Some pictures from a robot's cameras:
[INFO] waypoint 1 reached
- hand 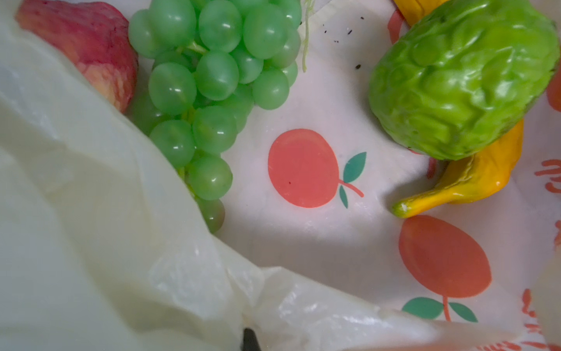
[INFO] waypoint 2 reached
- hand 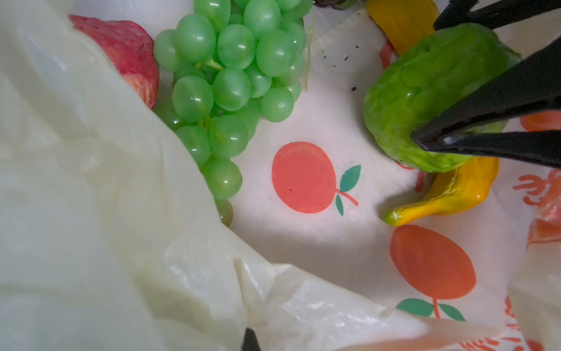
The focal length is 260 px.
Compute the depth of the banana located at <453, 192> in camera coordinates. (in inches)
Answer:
around 6.2 inches
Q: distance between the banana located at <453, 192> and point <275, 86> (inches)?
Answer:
around 4.4 inches
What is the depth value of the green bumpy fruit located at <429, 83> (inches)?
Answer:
around 5.4 inches
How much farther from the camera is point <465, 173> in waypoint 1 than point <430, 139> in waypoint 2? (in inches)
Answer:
1.1 inches
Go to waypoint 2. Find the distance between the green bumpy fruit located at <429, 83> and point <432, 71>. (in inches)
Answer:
around 0.2 inches
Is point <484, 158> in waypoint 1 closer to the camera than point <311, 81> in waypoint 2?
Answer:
yes
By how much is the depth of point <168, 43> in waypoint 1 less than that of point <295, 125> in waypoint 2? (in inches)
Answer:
2.8 inches
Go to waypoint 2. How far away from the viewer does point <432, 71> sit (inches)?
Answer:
around 5.4 inches
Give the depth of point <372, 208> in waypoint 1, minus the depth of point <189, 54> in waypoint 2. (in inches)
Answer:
2.0 inches
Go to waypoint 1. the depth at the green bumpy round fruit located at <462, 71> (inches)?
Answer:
around 4.6 inches
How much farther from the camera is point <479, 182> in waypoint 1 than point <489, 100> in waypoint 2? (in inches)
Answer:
2.2 inches
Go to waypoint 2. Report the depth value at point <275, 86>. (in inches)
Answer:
around 5.7 inches
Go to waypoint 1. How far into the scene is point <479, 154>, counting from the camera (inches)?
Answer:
around 5.9 inches
